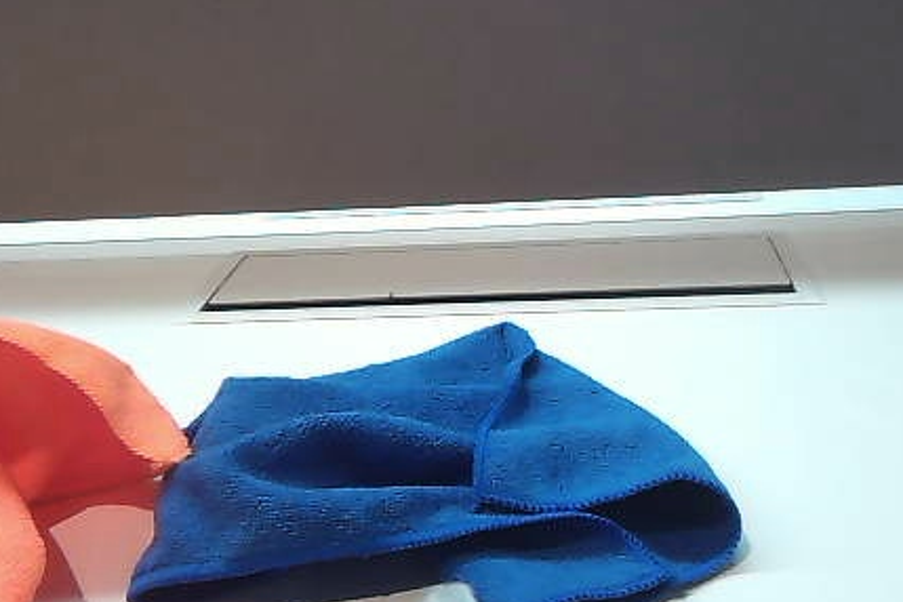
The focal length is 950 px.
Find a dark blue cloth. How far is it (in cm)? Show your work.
Position in the image: (428, 493)
Opposite edges: (191, 453), (740, 521)
Size in pixels = sqrt((740 - 191)^2 + (521 - 453)^2) = 553 px
Real size ≈ 21.1 cm
Depth = focal length * real size / size in pixels = 950 * 21.1 / 553 = 36.2 cm
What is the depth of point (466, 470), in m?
0.381
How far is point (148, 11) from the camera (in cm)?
65.8
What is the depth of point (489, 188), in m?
0.697
